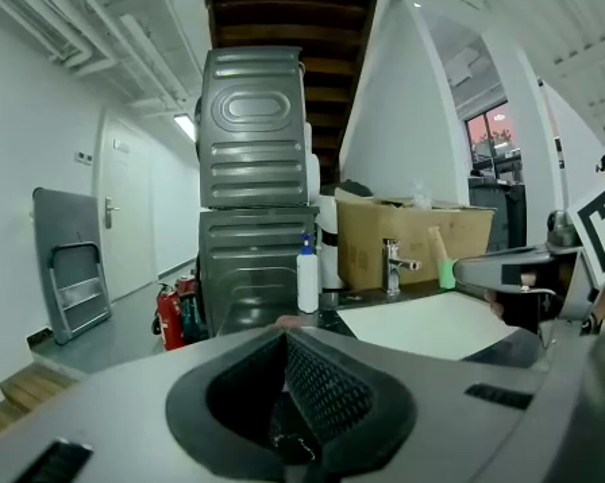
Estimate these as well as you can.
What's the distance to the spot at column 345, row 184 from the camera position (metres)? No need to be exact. 1.6 meters
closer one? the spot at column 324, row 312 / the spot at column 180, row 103 The spot at column 324, row 312
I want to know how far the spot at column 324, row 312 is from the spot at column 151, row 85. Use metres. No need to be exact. 2.8 meters
